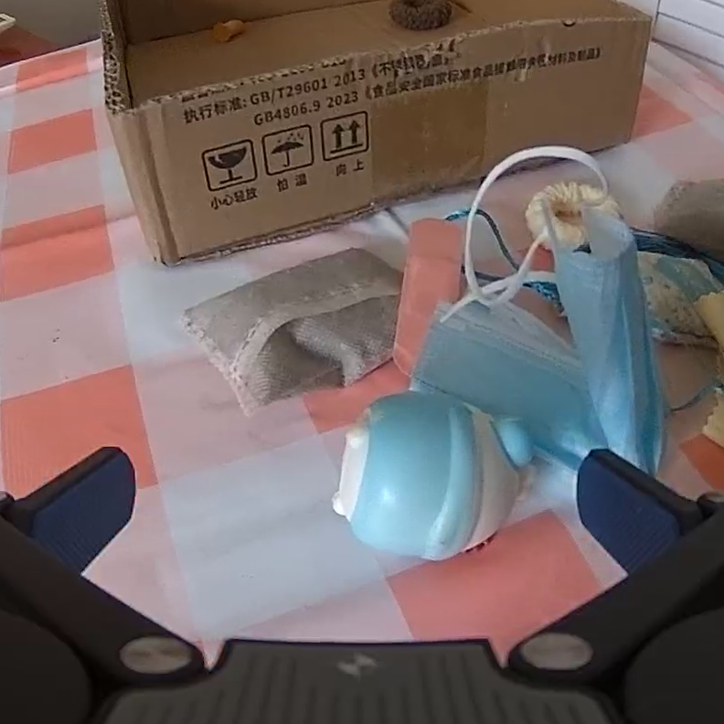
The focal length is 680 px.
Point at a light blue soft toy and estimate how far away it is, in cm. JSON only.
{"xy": [433, 475], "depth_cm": 16.3}
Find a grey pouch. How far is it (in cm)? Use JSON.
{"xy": [310, 324], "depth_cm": 23.4}
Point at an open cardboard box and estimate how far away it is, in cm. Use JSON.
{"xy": [365, 137], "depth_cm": 27.8}
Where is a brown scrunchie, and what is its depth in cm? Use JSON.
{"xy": [421, 11], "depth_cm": 42.5}
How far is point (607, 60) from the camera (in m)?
0.298
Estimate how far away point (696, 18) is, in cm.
47.2
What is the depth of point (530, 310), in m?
0.248
